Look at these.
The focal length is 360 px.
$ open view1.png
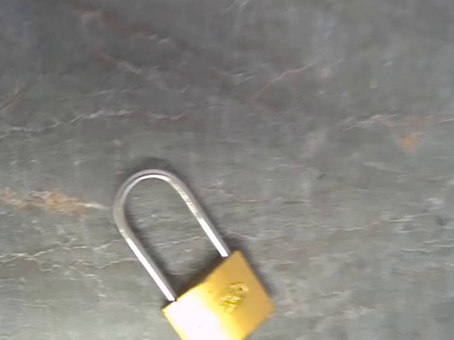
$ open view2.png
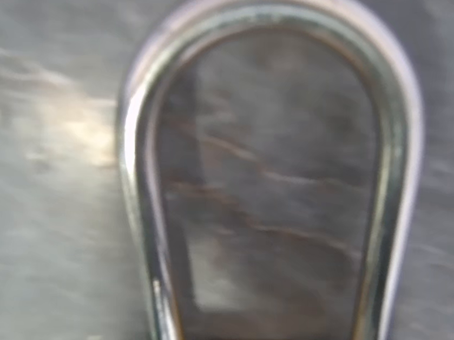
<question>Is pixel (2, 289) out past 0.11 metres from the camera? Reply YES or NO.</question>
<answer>NO.</answer>
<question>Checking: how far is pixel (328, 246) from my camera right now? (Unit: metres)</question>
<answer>0.072 metres.</answer>
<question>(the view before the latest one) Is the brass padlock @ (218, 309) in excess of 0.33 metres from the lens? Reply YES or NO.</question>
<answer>NO.</answer>
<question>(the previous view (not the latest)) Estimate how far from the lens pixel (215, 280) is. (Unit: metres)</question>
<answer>Estimated at 0.217 metres.</answer>
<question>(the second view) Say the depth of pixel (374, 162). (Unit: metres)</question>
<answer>Roughly 0.063 metres.</answer>
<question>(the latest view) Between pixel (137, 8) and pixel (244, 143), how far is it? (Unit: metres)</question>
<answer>0.025 metres</answer>
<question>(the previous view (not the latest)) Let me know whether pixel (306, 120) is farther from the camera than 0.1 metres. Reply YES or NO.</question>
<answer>YES.</answer>
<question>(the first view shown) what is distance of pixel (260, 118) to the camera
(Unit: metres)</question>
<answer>Roughly 0.244 metres.</answer>
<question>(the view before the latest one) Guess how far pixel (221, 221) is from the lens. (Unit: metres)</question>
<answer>It's about 0.235 metres away.</answer>
